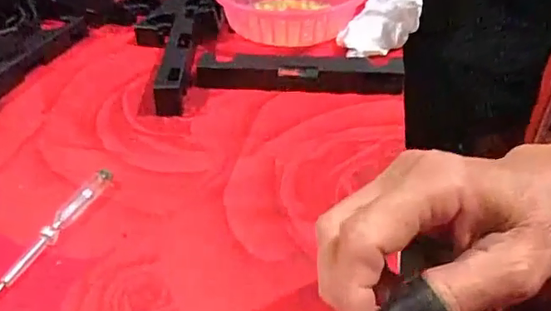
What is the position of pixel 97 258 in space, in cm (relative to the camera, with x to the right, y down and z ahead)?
(-11.5, 6.6, 34.3)

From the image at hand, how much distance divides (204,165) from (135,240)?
0.090 m

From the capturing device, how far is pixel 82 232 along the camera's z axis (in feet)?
1.180

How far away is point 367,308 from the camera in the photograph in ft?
0.689

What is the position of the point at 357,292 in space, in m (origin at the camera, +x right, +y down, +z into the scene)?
(0.032, 0.053, 0.210)

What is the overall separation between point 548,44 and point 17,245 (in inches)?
25.51

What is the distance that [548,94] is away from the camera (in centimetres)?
68.1

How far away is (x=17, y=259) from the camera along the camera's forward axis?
34.4 centimetres

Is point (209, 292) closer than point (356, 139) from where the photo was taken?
Yes

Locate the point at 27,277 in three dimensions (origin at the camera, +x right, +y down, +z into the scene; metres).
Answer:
(-0.154, 0.076, 0.330)

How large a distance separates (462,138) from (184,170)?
512mm

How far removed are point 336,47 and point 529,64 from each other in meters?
0.296

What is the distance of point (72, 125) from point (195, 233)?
181 millimetres

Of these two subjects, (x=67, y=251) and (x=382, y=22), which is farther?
(x=382, y=22)

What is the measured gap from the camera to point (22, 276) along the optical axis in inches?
12.96

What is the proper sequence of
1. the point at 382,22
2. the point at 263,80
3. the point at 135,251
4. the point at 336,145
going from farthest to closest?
the point at 382,22 > the point at 263,80 > the point at 336,145 > the point at 135,251

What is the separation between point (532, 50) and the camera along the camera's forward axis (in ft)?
2.259

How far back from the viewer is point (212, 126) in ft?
1.540

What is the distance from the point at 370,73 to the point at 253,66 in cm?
11.0

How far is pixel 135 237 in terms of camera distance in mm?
358

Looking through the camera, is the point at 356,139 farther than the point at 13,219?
Yes

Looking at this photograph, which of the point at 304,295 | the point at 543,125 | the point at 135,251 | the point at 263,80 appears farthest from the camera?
the point at 543,125

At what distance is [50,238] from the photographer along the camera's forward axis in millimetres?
353
